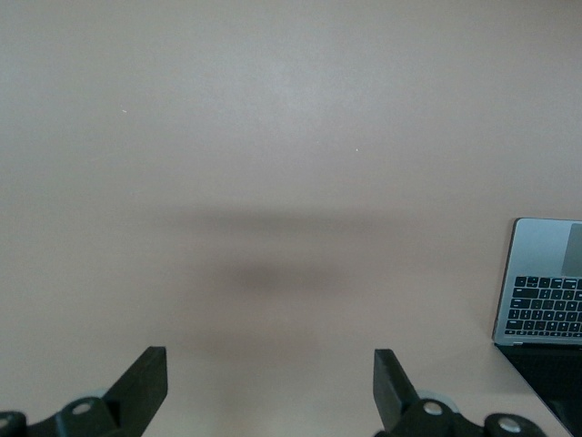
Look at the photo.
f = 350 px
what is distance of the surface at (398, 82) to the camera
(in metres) Roughly 0.481 metres.
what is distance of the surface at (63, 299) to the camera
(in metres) Roughly 0.541 metres.
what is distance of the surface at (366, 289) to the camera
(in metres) Roughly 0.547 metres.
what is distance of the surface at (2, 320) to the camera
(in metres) Roughly 0.546 metres.
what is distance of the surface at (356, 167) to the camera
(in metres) Roughly 0.506 metres.
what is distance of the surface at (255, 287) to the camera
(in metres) Roughly 0.543 metres.
